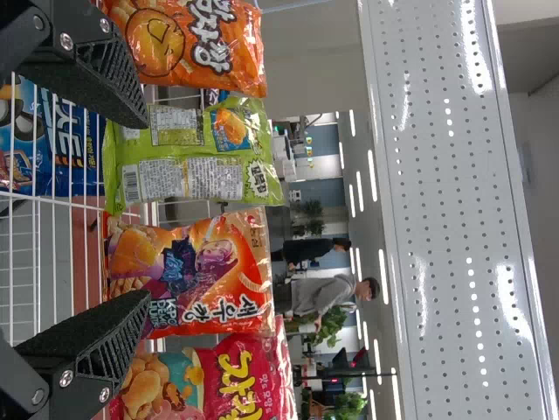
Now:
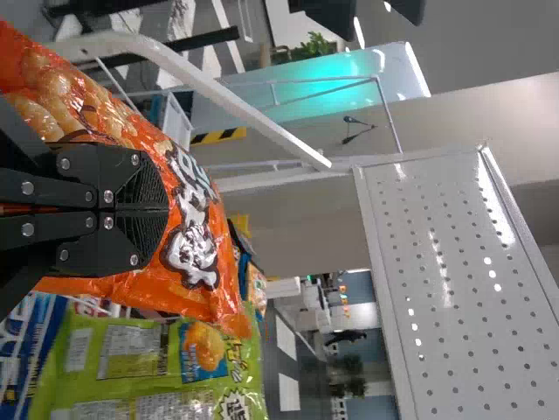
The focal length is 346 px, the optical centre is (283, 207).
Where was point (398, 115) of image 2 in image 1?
out of view
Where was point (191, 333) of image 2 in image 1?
[219, 117]
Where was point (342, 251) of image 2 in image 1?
[316, 93]
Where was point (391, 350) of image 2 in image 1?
[375, 132]
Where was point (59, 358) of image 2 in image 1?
[117, 131]
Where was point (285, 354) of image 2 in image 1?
hidden
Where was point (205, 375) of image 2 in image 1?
[233, 147]
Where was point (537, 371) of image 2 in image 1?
[475, 145]
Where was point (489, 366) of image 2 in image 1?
[443, 142]
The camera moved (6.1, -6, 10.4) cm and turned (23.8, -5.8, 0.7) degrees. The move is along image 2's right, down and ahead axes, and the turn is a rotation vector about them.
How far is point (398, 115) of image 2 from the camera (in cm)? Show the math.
Same point in image 1: out of view, so can't triangulate
Estimated depth ≈ 176.1 cm
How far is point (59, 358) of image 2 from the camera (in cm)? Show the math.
Same point in image 1: (117, 131)
Lens distortion: small
Corrected for the turn = (117, 131) rotated by (-23.8, 5.8, -0.7) degrees = (159, 279)
Disparity in x = 159 − 59 = 100 px
Pixels from centre = 159 − 283 = -124 px
Depth = (focal length × move right − pixels from centre × move ahead) / disparity = (346 × 6.1 − (-124) × 10.4) / 100 = (2110.6 − (-1289.6)) / 100 = 3400.2 / 100 = 34.0 cm
